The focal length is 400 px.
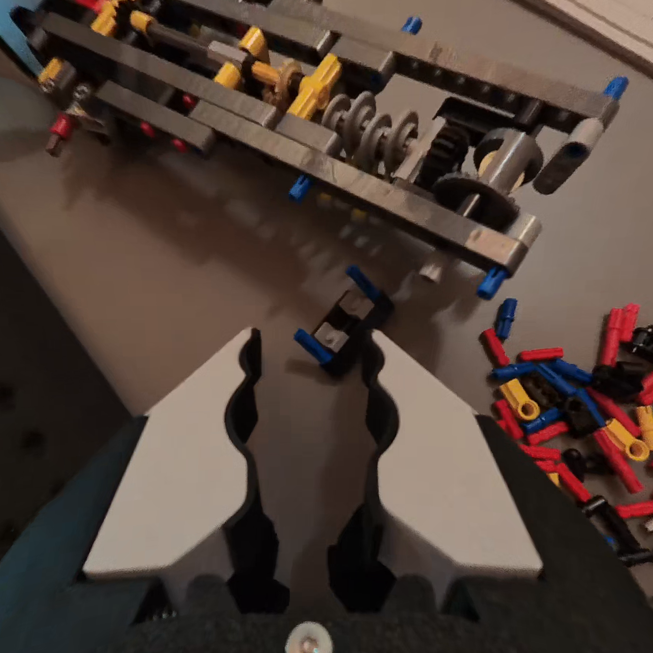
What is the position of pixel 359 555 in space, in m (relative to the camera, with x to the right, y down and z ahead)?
(0.013, 0.086, 0.138)

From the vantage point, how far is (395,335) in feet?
0.53

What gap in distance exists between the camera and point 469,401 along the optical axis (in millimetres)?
154

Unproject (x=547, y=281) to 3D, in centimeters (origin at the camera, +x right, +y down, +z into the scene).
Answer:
(9.0, -1.6, 16.6)

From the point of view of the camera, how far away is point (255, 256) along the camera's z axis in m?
0.17

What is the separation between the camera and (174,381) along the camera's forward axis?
160 millimetres

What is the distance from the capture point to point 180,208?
0.18 metres

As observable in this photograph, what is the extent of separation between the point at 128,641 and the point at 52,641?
0.01 metres

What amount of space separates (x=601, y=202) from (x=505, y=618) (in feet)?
0.58

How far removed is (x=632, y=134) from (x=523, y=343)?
10.3cm

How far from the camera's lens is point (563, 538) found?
63 millimetres

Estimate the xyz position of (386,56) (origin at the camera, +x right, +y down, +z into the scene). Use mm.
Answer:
(19, -82, 136)

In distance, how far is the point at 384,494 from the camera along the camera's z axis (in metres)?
0.07

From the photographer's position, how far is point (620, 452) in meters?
0.14

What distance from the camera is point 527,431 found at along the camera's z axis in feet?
0.47

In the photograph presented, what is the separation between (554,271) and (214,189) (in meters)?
0.15
